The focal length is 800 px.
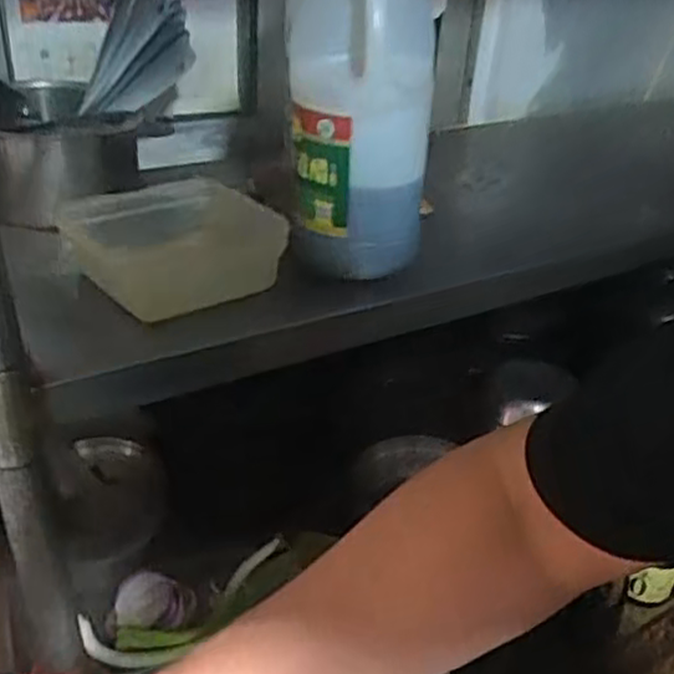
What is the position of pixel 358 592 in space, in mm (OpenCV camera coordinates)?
(10, 122, 377)

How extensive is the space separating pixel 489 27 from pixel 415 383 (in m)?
0.478

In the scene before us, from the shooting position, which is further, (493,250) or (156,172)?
(156,172)

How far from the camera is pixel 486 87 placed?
1.130 m

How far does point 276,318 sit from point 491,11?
0.616m

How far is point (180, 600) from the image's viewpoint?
823mm

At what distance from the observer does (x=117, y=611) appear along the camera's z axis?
2.753ft

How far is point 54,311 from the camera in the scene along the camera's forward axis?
2.180 ft

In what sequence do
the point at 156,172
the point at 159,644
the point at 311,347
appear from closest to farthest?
the point at 311,347
the point at 159,644
the point at 156,172

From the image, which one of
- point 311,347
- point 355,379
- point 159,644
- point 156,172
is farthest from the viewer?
point 355,379

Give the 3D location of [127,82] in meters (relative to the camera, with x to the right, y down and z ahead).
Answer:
(-0.215, -0.261, 0.848)

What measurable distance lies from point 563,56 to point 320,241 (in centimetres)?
64.4

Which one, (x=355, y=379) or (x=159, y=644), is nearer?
(x=159, y=644)

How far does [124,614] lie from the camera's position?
32.80 inches

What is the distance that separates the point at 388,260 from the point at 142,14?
342 mm

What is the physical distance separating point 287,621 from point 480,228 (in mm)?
583

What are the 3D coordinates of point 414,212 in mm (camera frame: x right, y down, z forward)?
(68, -108, 701)

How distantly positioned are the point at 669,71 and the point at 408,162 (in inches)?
31.06

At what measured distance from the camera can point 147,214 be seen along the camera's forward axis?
73.2cm

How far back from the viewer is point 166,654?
0.788 m

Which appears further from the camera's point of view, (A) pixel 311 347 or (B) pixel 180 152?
(B) pixel 180 152

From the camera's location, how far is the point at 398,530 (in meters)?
0.391

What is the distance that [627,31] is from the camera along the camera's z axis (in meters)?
1.178
